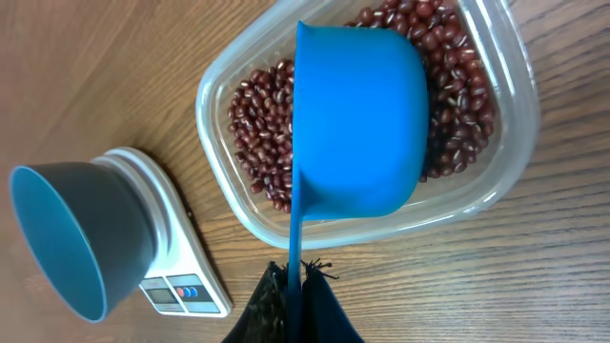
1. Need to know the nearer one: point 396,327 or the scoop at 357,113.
The scoop at 357,113.
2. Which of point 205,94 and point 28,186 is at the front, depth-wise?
Point 205,94.
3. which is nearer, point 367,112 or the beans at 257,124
Point 367,112.
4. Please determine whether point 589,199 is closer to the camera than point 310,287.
No.
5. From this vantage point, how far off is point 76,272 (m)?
0.358 m.
